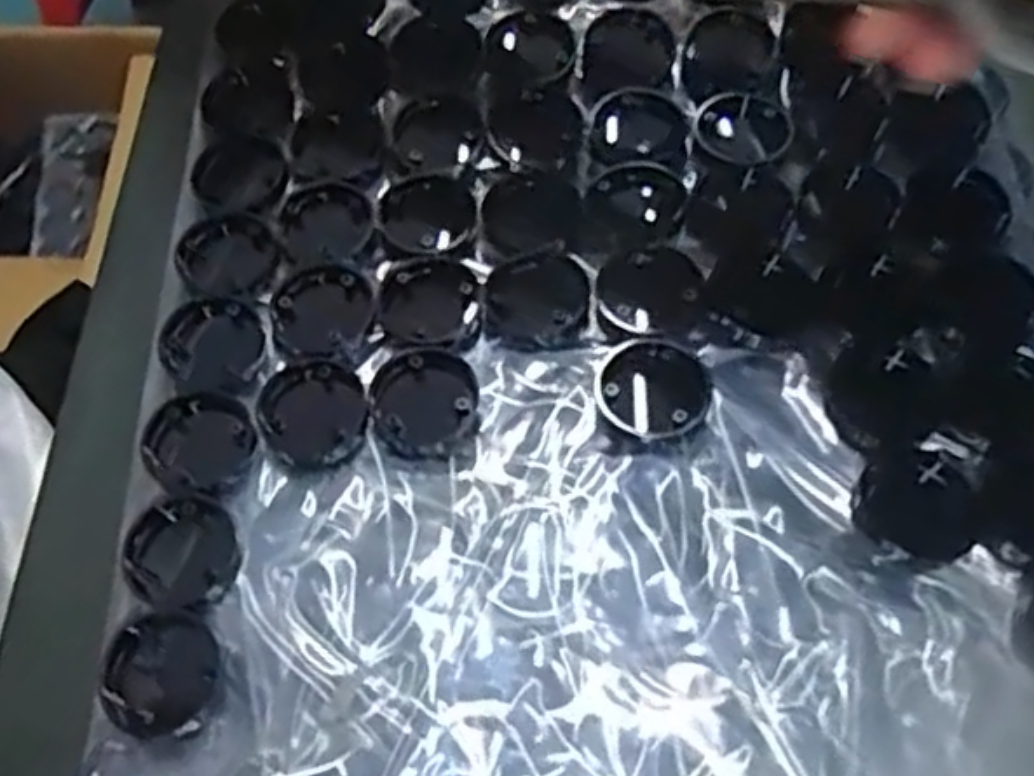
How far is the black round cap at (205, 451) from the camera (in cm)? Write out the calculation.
Endpoints: (140, 443), (257, 443)
Actual span ≈ 3.2 cm
Span in pixels = 257 − 140 = 117 px
Focal length ≈ 1090 px
Distance from the camera = focal length × actual span ÷ span in pixels = 1090 × 3.2 ÷ 117 = 29.8 cm
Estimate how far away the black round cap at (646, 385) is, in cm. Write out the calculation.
Endpoints: (593, 391), (713, 391)
Actual span ≈ 3.2 cm
Span in pixels = 713 − 593 = 120 px
Distance from the camera = focal length × actual span ÷ span in pixels = 1090 × 3.2 ÷ 120 = 29.1 cm
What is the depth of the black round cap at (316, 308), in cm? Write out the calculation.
Endpoints: (269, 312), (375, 312)
Actual span ≈ 3.1 cm
Span in pixels = 375 − 269 = 106 px
Distance from the camera = focal length × actual span ÷ span in pixels = 1090 × 3.1 ÷ 106 = 31.9 cm
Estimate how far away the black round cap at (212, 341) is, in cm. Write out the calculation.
Endpoints: (157, 347), (266, 347)
Actual span ≈ 3.2 cm
Span in pixels = 266 − 157 = 109 px
Distance from the camera = focal length × actual span ÷ span in pixels = 1090 × 3.2 ÷ 109 = 32.0 cm
